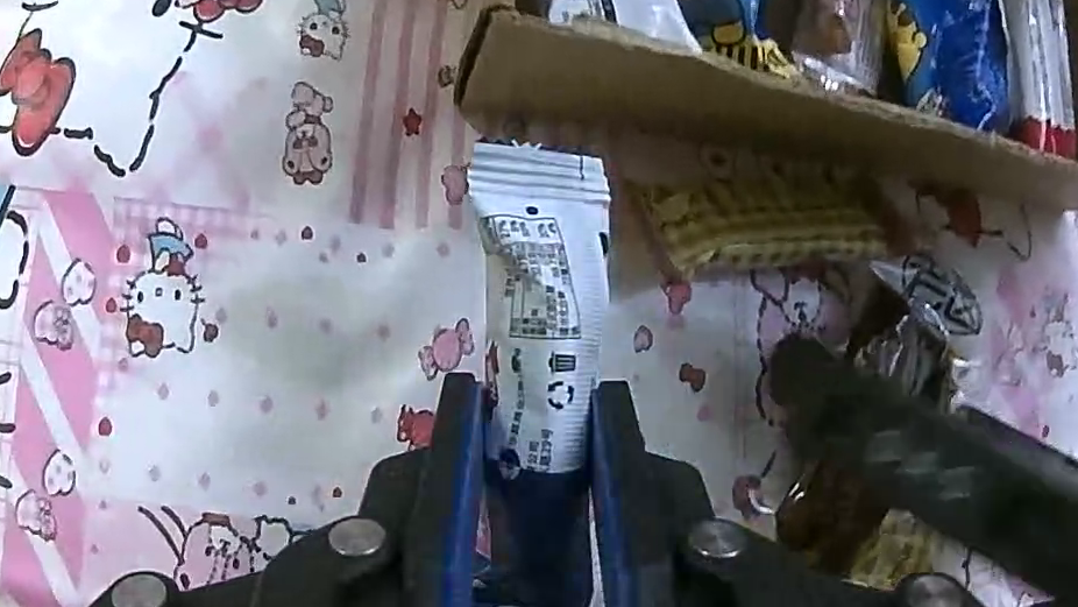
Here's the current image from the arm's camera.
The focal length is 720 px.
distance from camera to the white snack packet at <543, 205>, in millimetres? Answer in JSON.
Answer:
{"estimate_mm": 118}
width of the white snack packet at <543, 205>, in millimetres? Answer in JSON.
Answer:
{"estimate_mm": 19}
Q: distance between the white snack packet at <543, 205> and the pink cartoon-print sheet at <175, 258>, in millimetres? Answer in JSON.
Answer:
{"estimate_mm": 123}
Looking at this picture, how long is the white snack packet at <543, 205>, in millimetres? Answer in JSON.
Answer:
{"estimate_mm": 54}
